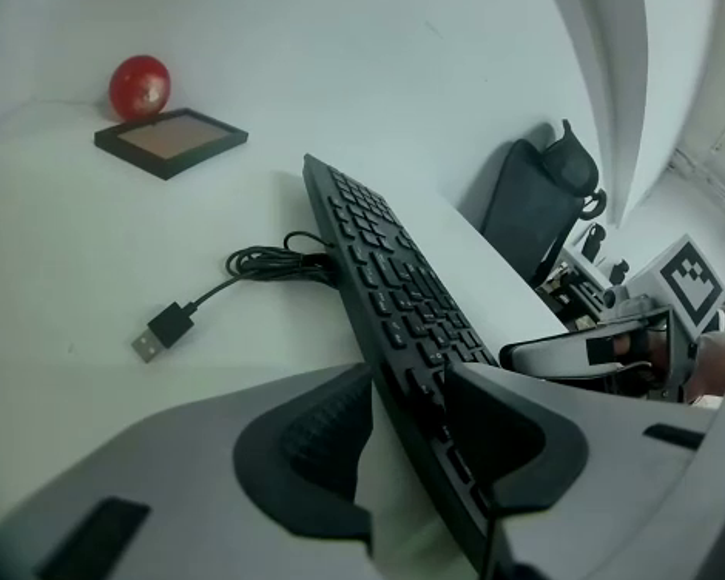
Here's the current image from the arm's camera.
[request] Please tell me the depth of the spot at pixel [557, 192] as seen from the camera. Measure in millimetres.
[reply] 620 millimetres
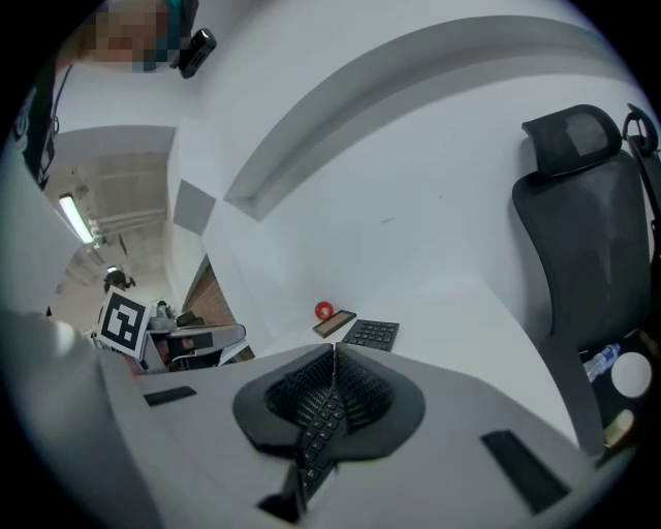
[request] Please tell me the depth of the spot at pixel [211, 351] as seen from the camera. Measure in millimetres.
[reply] 151 millimetres
